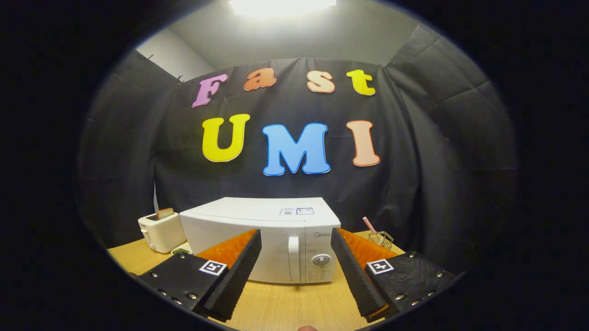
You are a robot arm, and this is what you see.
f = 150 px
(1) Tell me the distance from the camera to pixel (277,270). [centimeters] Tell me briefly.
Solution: 26.5 centimetres or so.
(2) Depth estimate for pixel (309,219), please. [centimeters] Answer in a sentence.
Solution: The camera is 28.5 centimetres from pixel (309,219).
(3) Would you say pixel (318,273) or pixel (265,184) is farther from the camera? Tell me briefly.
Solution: Farther: pixel (265,184)
